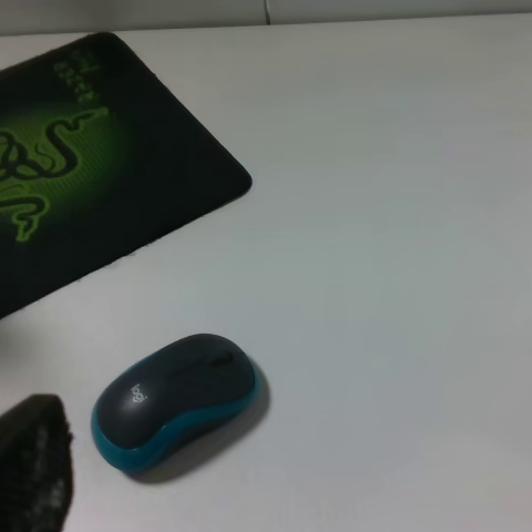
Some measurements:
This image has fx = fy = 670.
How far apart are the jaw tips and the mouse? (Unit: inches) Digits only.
10.4
